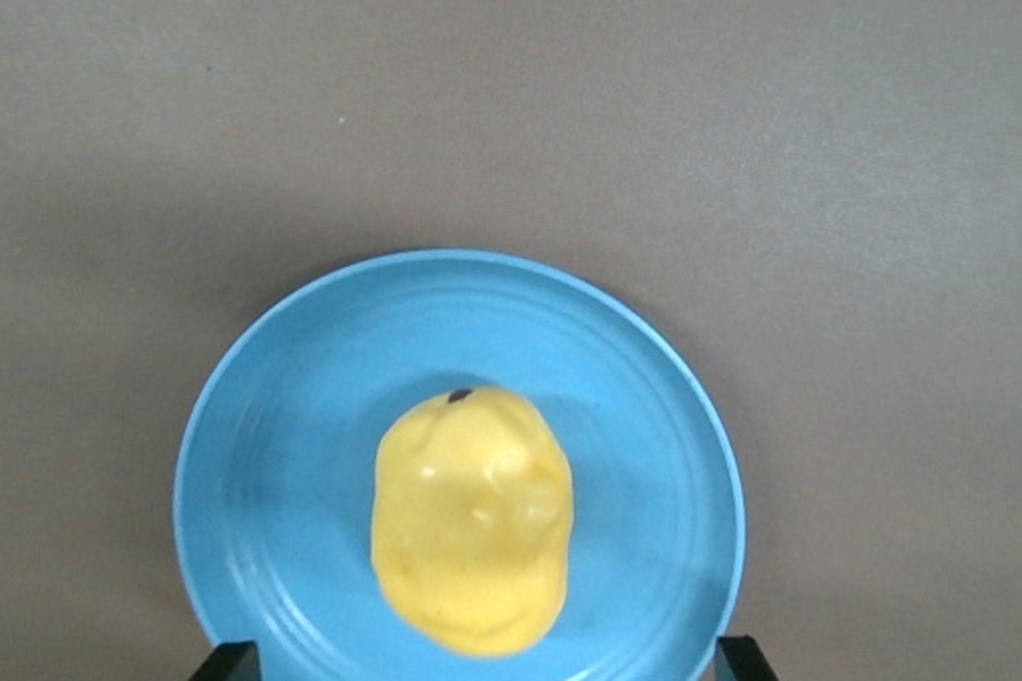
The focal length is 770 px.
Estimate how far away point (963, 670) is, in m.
0.287
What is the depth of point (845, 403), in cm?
27.1
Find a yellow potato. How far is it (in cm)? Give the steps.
Position in the image: (469, 518)
Endpoints: (463, 654), (481, 388)
Size in pixels = sqrt((481 - 463)**2 + (654 - 388)**2) = 267 px
True size ~ 8.5 cm
Distance from the camera = focal length * true size / size in pixels = 770 * 8.5 / 267 = 24.5 cm
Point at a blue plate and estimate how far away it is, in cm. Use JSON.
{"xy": [257, 494], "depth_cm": 27.8}
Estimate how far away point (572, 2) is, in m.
0.251
